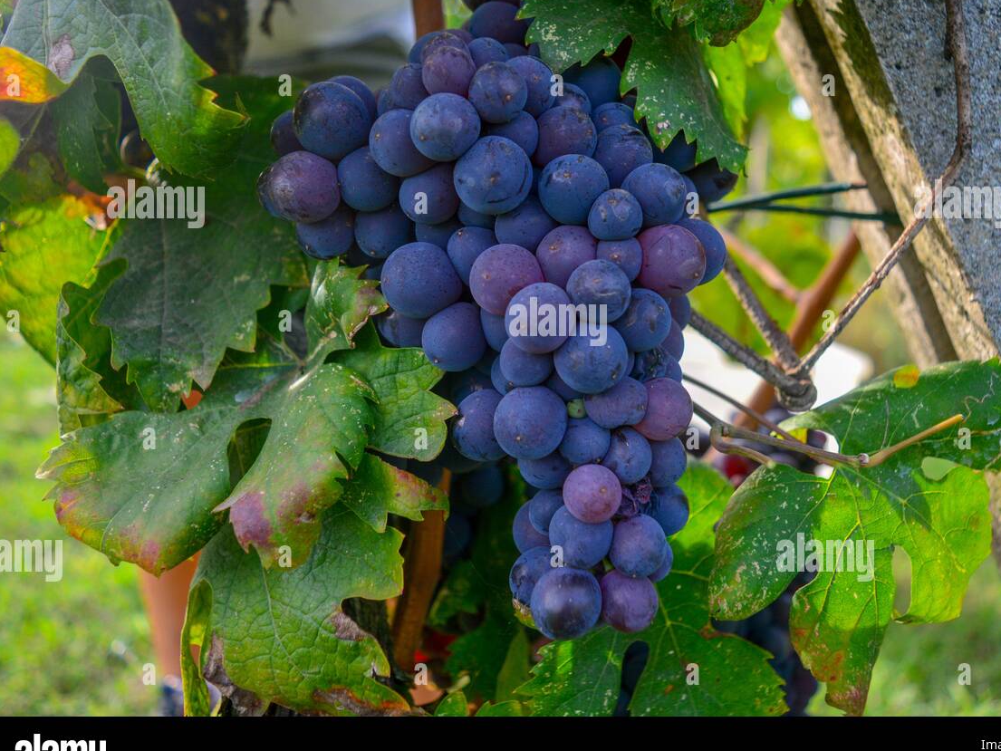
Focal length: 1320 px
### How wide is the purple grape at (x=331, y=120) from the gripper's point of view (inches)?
0.7 inches

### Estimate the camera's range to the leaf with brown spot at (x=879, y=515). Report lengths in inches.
13.0 inches

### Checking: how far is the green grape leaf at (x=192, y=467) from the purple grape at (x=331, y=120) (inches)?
3.4 inches

